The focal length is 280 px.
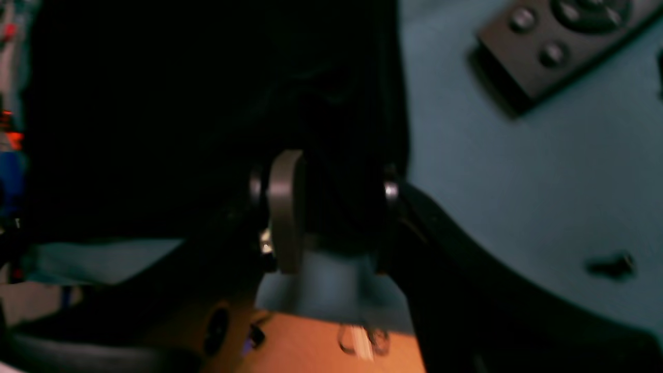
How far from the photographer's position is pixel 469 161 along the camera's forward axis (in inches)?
5.45

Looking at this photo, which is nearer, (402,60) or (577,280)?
(577,280)

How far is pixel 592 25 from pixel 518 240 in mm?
90

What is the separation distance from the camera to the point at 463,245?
0.227 feet

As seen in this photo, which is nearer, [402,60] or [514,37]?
[514,37]

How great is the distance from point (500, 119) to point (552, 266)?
0.069m

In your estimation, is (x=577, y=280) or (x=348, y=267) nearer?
(x=577, y=280)

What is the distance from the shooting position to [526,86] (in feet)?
0.385

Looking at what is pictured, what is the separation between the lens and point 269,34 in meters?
0.176

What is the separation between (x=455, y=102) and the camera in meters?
0.140

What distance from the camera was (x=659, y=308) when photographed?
108mm

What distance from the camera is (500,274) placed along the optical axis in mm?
61

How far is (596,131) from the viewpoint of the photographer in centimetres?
11.6

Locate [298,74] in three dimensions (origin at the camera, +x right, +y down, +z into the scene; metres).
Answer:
(-0.019, -0.065, 0.164)

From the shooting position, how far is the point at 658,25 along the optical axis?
0.343 feet

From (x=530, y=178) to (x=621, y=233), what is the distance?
0.127 feet

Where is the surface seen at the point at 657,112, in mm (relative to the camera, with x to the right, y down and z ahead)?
(125, -29, 106)

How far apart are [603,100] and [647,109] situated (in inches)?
0.57

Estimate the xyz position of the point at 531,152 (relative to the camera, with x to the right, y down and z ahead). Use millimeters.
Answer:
(89, -16, 127)

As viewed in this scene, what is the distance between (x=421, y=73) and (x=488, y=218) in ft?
0.263

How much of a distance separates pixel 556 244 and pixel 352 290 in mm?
101
